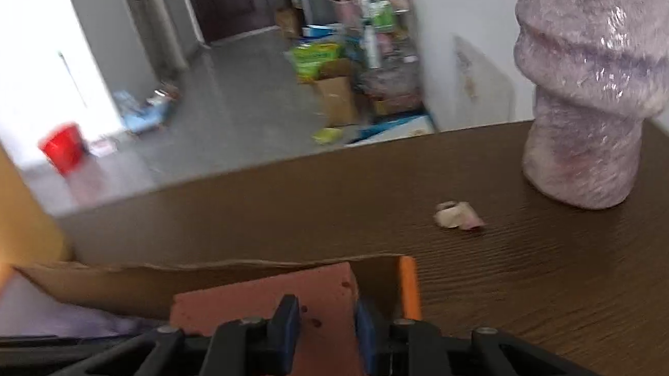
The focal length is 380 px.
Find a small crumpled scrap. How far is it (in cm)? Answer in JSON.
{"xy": [456, 215], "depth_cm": 28.6}
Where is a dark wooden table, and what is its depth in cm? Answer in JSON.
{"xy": [556, 280], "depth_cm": 22.7}
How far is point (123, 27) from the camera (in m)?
2.542
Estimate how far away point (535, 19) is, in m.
0.212
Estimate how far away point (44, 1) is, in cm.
173.7
